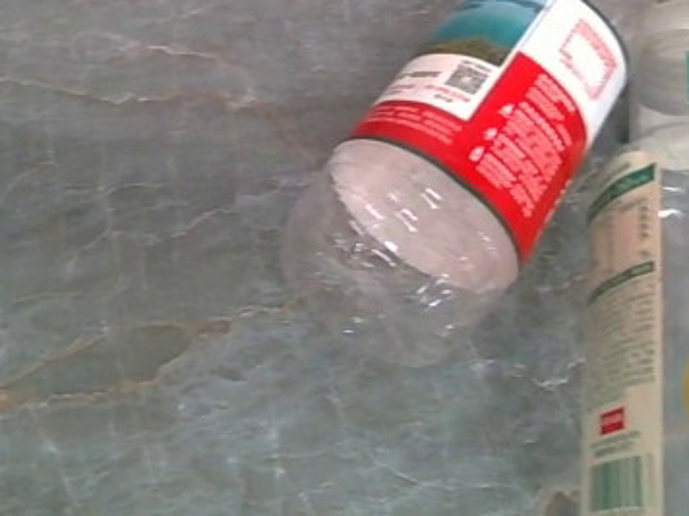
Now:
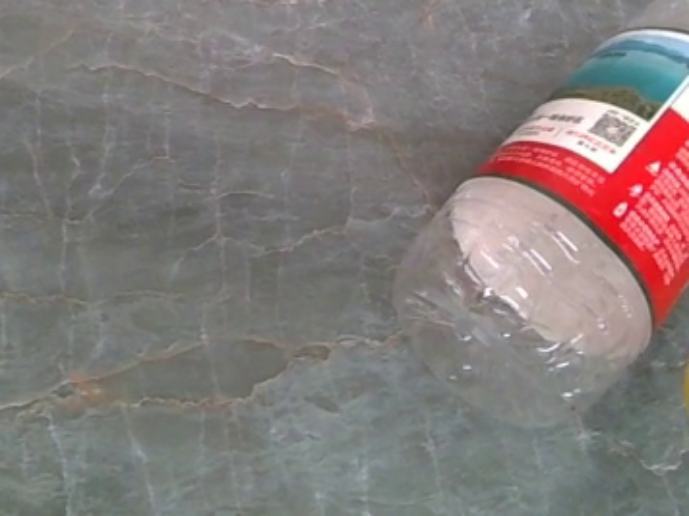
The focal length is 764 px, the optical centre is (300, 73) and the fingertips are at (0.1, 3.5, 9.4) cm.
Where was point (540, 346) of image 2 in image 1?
[412, 291]
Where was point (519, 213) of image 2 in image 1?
[384, 170]
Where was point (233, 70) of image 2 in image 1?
[110, 68]
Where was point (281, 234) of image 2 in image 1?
[173, 220]
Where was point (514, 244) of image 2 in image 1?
[387, 198]
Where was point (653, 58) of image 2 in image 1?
[504, 6]
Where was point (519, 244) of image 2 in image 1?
[389, 198]
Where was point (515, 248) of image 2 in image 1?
[386, 202]
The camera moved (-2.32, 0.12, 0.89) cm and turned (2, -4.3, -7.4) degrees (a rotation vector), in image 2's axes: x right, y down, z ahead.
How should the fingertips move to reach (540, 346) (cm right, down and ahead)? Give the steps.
Match in image 1: (412, 291)
Lens distortion: small
With the camera's turn undone = (412, 291) rotated by (-2, 4.3, 7.4) degrees = (441, 340)
Disparity in x = 441 - 540 = -99 px
Pixels from centre = 441 - 300 = 141 px
Depth = (focal length * move right - pixels from centre * move ahead) / disparity = (764 * (-2.32) - 141 * 0.89) / (-99) = (-1772.48 - 125.49) / (-99) = -1897.97 / (-99) = 19.2 cm
Right of the camera = (x - centre x) * depth / focal length = (540 - 300) * 19.2 / 764 = 6.0 cm
Down from the camera = (y - centre y) * depth / focal length = (346 - 73) * 19.2 / 764 = 6.9 cm
From the fingertips = (right, down, depth) - fingertips = (6.0, 6.9, 19.2) - (0.1, 3.5, 9.4) = (5.9, 3.4, 9.8) cm
Between the fingers? no
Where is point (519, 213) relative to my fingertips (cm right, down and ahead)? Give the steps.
Match in image 1: (384, 170)
Lens distortion: small
With the camera's turn undone = (384, 170) rotated by (-2, 4.3, 7.4) degrees = (428, 212)
Disparity in x = 428 - 519 = -91 px
Pixels from centre = 428 - 300 = 128 px
Depth = (focal length * move right - pixels from centre * move ahead) / disparity = (764 * (-2.32) - 128 * 0.89) / (-91) = (-1772.48 - 113.92) / (-91) = -1886.4 / (-91) = 20.7 cm
Right of the camera = (x - centre x) * depth / focal length = (519 - 300) * 20.7 / 764 = 5.9 cm
Down from the camera = (y - centre y) * depth / focal length = (213 - 73) * 20.7 / 764 = 3.8 cm
From the fingertips = (right, down, depth) - fingertips = (5.9, 3.8, 20.7) - (0.1, 3.5, 9.4) = (5.8, 0.3, 11.3) cm
Between the fingers? no
